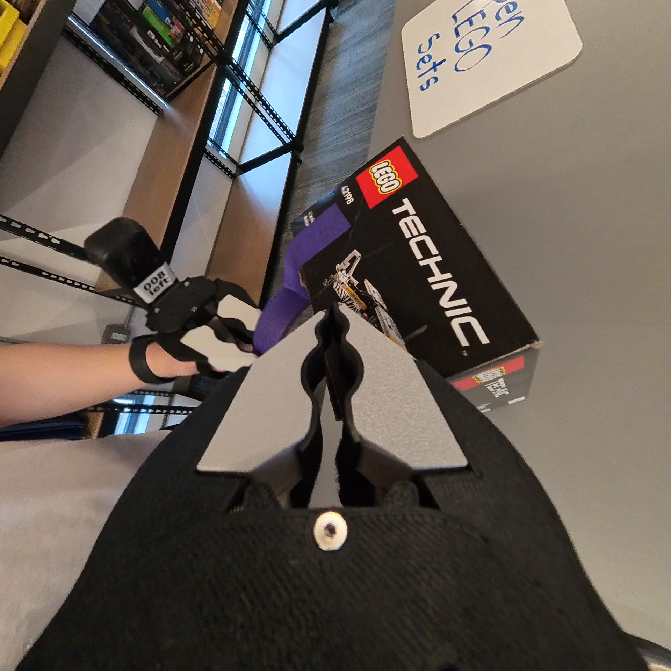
Estimate the camera's range to the spot at column 109, row 158. About 1570 millimeters from the camera.
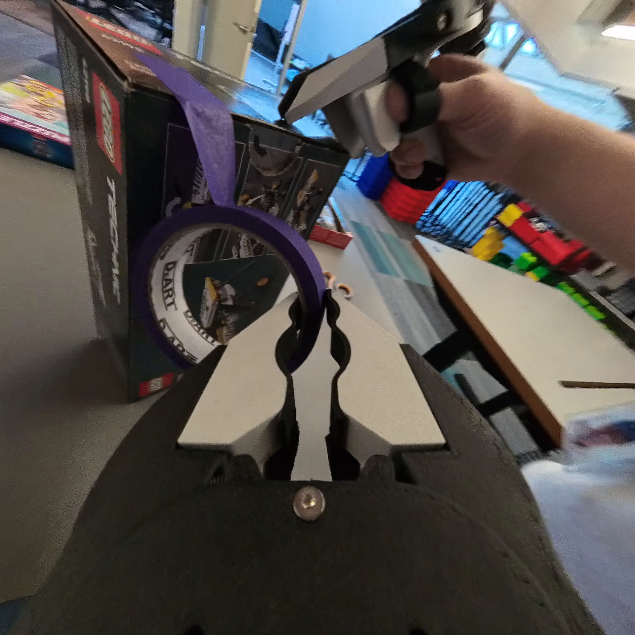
Estimate the camera's range to the spot at column 363, row 335. About 100 millimeters from the camera.
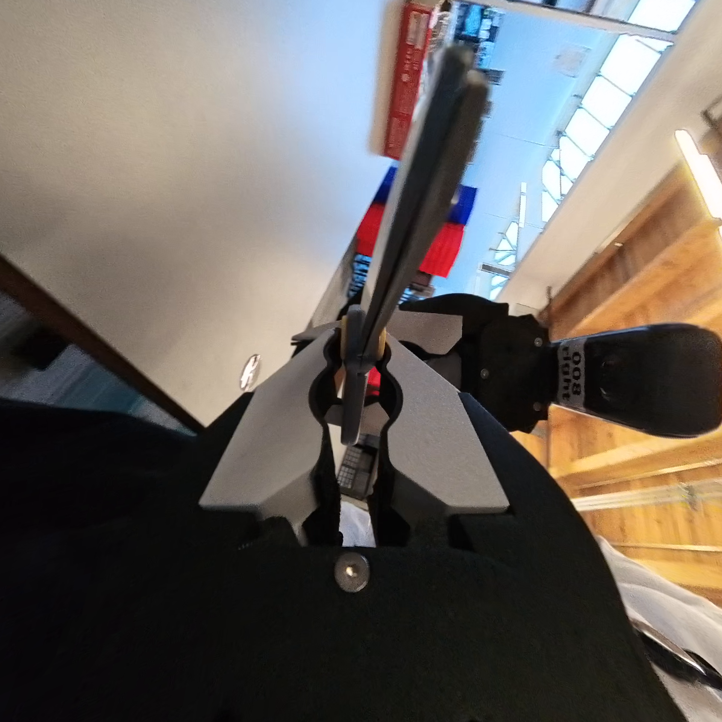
Estimate the camera's range to the spot at column 430, row 222. About 53 millimeters from the camera.
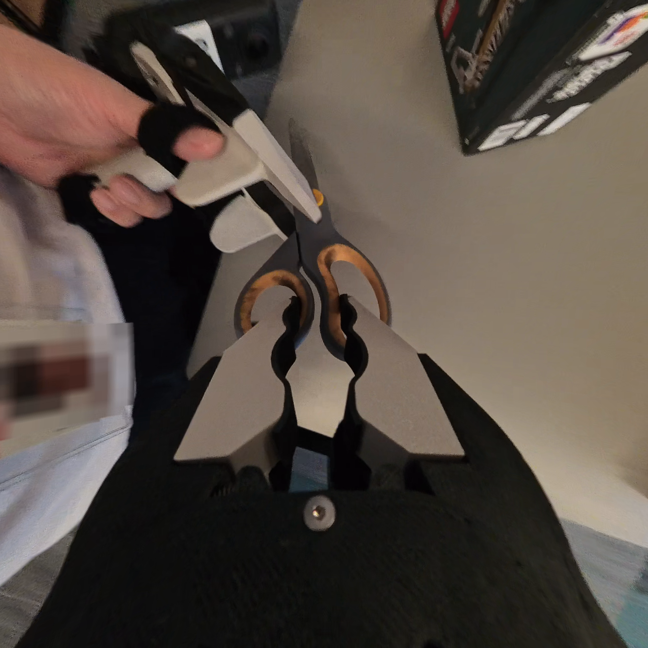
Estimate the camera's range to the spot at column 451, row 108. About 271 millimeters from the camera.
